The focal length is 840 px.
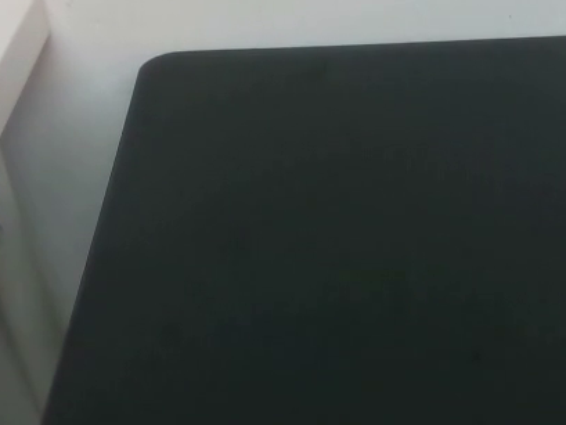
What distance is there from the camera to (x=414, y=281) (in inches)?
17.76

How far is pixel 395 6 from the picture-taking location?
664 mm

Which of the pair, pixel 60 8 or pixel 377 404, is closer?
pixel 377 404

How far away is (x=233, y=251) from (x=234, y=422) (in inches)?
4.86

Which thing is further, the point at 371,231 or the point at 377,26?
the point at 377,26

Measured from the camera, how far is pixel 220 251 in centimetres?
47.8

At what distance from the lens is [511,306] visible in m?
0.433

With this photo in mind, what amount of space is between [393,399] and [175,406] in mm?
102

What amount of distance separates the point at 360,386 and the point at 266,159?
0.203m

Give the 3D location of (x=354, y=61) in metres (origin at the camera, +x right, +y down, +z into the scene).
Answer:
(0.056, -0.116, 0.658)

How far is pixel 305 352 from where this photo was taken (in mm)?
412

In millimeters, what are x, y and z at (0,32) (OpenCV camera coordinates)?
(-200, -127, 624)

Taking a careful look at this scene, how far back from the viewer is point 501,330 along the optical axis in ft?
1.377

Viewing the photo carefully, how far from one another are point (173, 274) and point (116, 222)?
62 mm

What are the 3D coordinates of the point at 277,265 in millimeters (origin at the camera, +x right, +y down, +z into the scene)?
(-3, 29, 467)

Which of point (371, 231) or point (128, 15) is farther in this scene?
point (128, 15)

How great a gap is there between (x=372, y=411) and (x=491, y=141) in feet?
0.808

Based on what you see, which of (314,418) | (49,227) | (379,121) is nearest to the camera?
(314,418)

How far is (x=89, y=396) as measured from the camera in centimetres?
39.5

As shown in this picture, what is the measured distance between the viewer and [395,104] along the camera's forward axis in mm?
604

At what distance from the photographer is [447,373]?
1.305 ft

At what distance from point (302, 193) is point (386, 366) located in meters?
0.151

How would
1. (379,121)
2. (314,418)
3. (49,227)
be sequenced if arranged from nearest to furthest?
(314,418) < (379,121) < (49,227)
